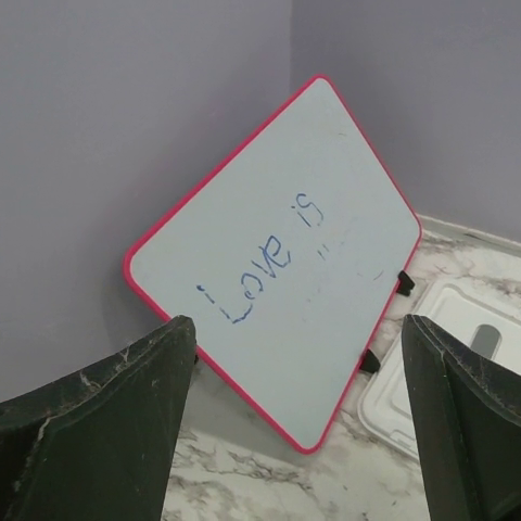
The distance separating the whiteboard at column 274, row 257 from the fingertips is 385 millimetres.
